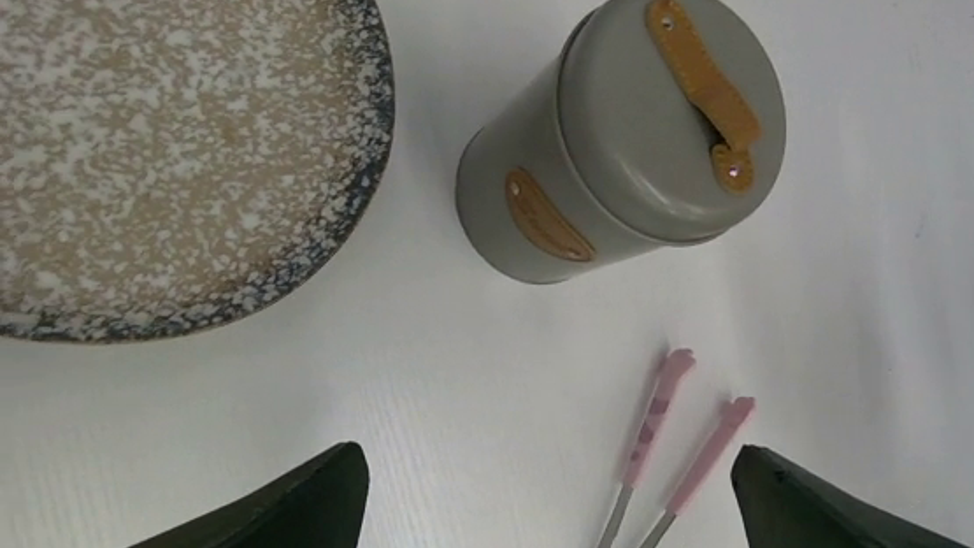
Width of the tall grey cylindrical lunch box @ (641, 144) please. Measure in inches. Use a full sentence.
The tall grey cylindrical lunch box @ (641, 144) has a width of 4.0 inches.
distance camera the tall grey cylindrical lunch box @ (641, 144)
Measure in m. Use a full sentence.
The tall grey cylindrical lunch box @ (641, 144) is at a depth of 0.269 meters.
